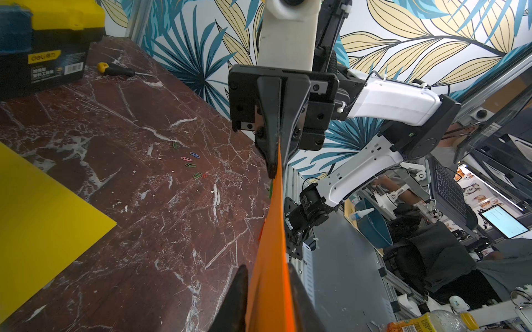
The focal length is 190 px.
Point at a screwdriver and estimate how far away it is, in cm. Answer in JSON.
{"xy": [111, 69], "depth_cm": 47.4}
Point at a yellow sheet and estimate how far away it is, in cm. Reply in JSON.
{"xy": [52, 225], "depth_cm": 25.1}
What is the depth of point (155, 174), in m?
0.40
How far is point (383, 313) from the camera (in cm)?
59.6
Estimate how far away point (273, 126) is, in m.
0.14
